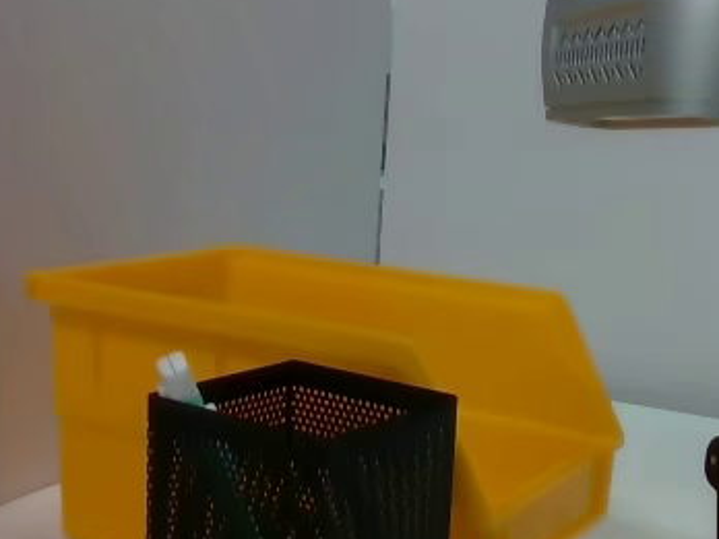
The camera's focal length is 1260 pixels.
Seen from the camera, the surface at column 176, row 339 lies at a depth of 490 mm.
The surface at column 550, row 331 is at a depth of 543 mm.
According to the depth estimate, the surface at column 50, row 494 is 610 mm from the camera.
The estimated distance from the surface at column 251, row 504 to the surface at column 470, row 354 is 213 mm.
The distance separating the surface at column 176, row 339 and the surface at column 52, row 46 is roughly 177 mm.
